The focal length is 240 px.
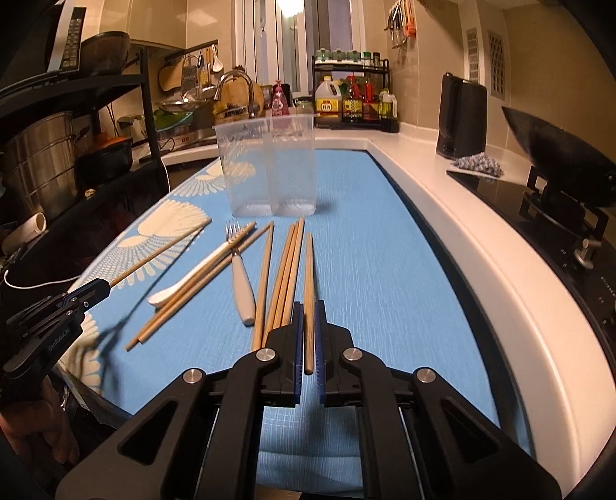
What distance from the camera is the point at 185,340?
17.6 centimetres

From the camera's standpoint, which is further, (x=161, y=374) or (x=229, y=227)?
(x=229, y=227)

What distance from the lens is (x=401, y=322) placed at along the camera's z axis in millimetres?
190

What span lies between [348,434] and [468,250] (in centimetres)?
19.9

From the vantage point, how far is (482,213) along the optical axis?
248mm

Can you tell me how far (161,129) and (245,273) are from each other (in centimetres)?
127.1

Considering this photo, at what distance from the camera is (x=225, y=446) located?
3.6 centimetres

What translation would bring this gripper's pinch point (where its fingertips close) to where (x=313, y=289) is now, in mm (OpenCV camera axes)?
(4, 0, 97)

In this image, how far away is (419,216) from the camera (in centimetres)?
33.7

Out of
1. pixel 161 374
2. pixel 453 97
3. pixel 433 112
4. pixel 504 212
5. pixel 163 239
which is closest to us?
pixel 161 374

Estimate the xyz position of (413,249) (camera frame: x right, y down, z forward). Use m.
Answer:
(0.134, -0.003, 0.279)

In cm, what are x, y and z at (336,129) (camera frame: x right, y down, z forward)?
(13.4, -57.0, 99.7)

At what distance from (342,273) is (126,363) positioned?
0.774 ft

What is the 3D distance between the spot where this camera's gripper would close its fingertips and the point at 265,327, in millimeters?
76

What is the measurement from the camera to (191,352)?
0.547ft

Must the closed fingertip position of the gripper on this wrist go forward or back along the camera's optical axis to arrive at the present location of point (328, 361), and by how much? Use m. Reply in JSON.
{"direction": "back", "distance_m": 0.057}

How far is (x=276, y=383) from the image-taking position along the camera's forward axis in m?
0.063

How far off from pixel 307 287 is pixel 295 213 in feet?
0.542

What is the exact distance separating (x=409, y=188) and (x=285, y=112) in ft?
3.294

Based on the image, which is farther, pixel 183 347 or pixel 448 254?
pixel 448 254

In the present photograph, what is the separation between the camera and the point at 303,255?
0.906ft

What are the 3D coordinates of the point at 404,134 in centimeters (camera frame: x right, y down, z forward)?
(42.6, -51.9, 89.1)

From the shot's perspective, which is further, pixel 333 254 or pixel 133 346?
pixel 333 254

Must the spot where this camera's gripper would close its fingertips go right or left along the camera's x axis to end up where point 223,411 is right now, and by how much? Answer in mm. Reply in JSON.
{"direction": "left", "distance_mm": 23}

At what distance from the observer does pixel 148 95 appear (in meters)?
0.591

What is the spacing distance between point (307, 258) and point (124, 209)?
85.7 centimetres

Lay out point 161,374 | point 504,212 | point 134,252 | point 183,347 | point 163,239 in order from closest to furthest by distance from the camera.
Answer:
point 161,374, point 183,347, point 504,212, point 134,252, point 163,239
